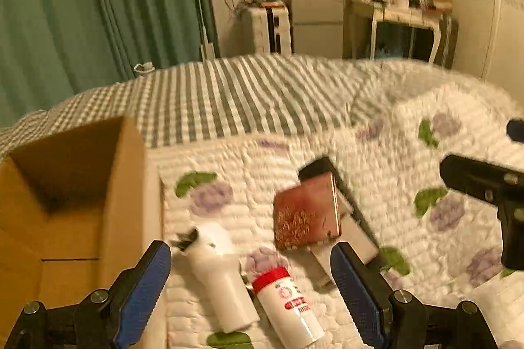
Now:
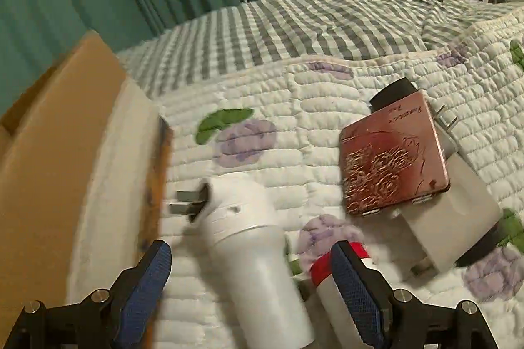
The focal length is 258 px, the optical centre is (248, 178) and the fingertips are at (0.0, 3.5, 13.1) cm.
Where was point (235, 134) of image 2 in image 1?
[204, 191]
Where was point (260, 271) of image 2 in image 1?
[226, 281]
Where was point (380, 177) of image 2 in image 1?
[298, 227]
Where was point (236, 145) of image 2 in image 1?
[205, 199]
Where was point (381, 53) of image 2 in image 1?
[313, 129]
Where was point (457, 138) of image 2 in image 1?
[358, 199]
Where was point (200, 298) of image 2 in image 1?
[186, 300]
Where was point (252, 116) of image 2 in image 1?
[216, 179]
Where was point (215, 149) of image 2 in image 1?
[190, 202]
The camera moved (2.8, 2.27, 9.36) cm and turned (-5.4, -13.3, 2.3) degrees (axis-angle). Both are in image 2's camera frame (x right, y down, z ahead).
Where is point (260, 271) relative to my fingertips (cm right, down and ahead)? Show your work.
In image 1: (226, 281)
Lens distortion: too large to triangulate
Depth ~ 11.5 cm
Right of the camera ~ 0.6 cm
Down from the camera ~ 4.4 cm
From the fingertips = (right, down, depth) - fingertips = (0.6, 4.4, 11.5) - (0.0, 3.5, 13.1) = (0.6, 0.9, -1.6) cm
Is that point where the fingertips would close? yes
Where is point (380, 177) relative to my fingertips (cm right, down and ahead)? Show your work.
In image 1: (298, 227)
Lens distortion: too large to triangulate
Depth ~ 14.0 cm
Right of the camera ~ 8.0 cm
Down from the camera ~ 0.0 cm
From the fingertips = (right, down, depth) - fingertips = (8.0, 0.0, 14.0) - (0.0, 3.5, 13.1) = (8.0, -3.5, 0.9) cm
Is that point where the fingertips would close? no
